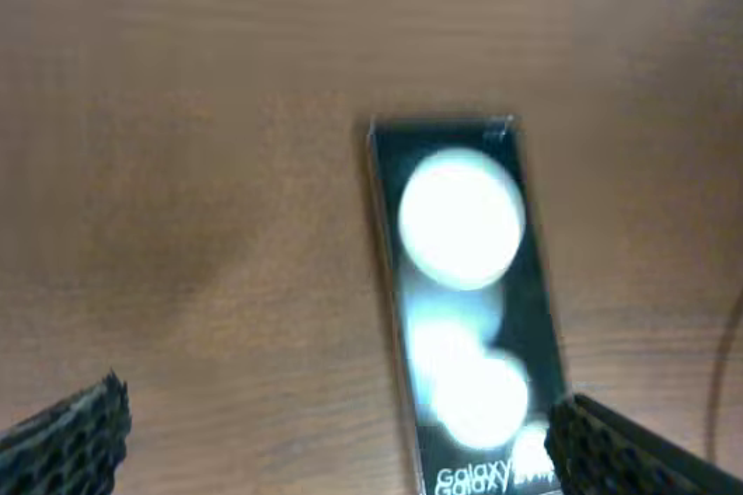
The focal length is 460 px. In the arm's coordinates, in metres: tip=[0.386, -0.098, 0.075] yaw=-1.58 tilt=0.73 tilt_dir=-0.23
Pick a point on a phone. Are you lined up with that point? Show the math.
Phone: at (482, 384)
Spot straight below the gripper: (304, 394)
Gap right in the picture ≈ 0.072 m
Gap up in the picture ≈ 0.004 m
Picture right, in the arm's axes = (cos(yaw), sin(yaw)) = (cos(-1.58), sin(-1.58)) = (-0.009, -1.000)
Picture up, in the arm's axes = (-sin(yaw), cos(yaw)) = (1.000, -0.009)
Move = gap right · picture right + gap up · picture up = 0.072 · (-0.009, -1.000) + 0.004 · (1.000, -0.009) = (0.003, -0.072) m
New position = tip + move = (0.386, -0.098) + (0.003, -0.072) = (0.389, -0.170) m
Distance to move = √(0.003² + (-0.072)²) = 0.072 m
Lined up (within 0.02 m)? 0.072 ≥ 0.02, so no
